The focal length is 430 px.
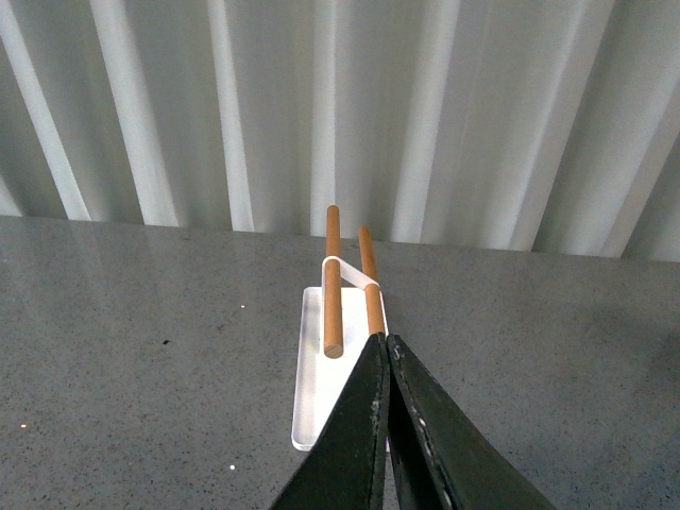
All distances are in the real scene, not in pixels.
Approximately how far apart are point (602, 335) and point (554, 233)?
24.5 cm

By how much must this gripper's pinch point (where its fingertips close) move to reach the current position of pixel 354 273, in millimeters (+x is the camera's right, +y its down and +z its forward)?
(6, -9, 320)

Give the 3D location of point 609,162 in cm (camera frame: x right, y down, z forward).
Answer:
(41.3, -15.2, 64.4)

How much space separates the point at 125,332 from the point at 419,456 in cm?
52.2

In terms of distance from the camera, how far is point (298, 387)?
0.440m

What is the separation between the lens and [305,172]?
69.4cm

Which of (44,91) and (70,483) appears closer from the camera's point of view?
(70,483)

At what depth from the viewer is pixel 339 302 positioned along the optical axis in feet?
1.174

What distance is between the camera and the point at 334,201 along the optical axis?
2.236 ft

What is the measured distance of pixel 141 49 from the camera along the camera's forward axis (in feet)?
1.917

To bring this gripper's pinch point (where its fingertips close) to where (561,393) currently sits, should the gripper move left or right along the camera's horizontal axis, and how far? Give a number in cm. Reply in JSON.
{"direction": "right", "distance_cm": 23.3}

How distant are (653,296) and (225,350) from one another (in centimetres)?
61.8

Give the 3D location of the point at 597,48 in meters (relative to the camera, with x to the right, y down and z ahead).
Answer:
(0.345, -0.285, 0.561)

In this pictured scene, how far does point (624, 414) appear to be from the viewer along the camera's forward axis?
1.441ft

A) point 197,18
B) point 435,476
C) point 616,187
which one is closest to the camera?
point 435,476

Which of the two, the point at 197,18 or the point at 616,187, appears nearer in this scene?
the point at 197,18

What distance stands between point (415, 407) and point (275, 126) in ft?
2.078

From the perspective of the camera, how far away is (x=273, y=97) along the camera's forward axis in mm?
626

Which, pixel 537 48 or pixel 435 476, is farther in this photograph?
pixel 537 48

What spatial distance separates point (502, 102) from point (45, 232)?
763 millimetres

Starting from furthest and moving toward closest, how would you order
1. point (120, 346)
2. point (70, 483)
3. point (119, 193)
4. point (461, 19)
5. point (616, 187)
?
point (119, 193), point (616, 187), point (461, 19), point (120, 346), point (70, 483)

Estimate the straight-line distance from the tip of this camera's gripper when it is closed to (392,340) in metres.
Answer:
0.007

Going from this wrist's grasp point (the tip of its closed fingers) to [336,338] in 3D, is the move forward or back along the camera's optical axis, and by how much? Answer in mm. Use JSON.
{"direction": "forward", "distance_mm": 215}

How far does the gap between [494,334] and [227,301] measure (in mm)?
350

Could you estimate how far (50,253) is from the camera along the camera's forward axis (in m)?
0.652

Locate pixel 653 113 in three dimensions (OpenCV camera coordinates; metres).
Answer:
(0.434, -0.205, 0.580)

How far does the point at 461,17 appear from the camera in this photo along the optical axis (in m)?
0.525
